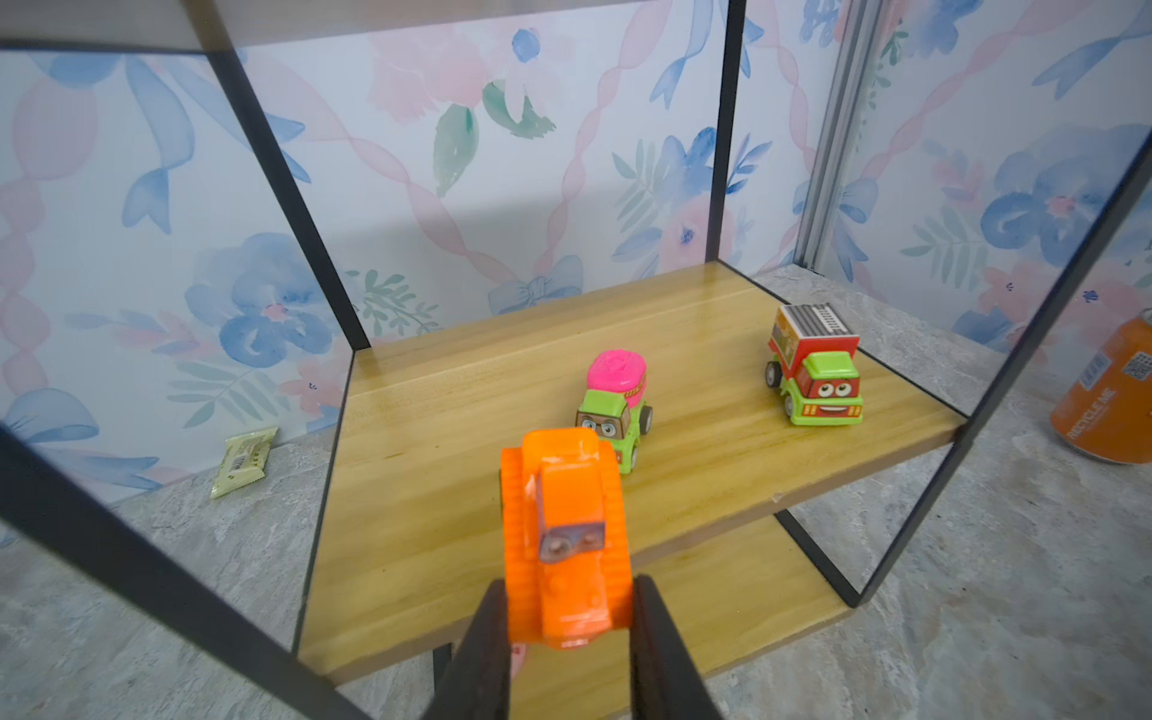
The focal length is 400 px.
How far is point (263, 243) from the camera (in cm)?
41.1
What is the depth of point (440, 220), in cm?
47.1
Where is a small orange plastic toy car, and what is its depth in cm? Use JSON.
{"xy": [566, 536], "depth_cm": 8.1}
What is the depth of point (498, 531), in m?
0.17
